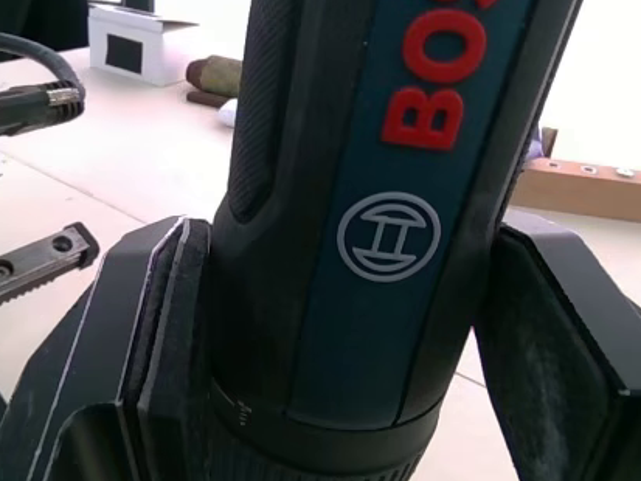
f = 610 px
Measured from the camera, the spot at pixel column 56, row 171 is 0.473 metres away.
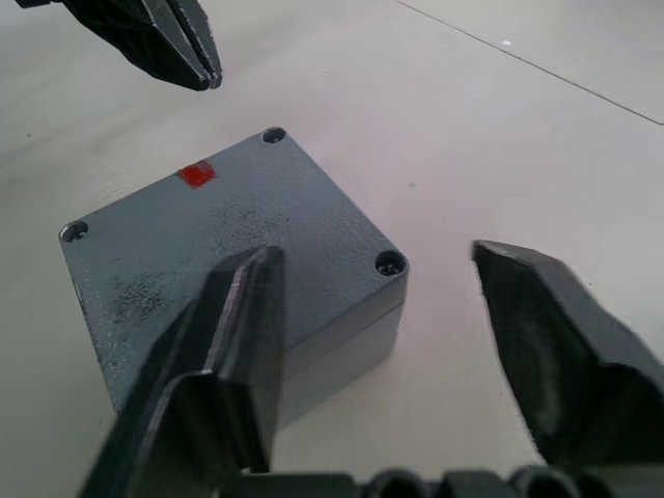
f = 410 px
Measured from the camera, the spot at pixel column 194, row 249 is 0.113 metres away.
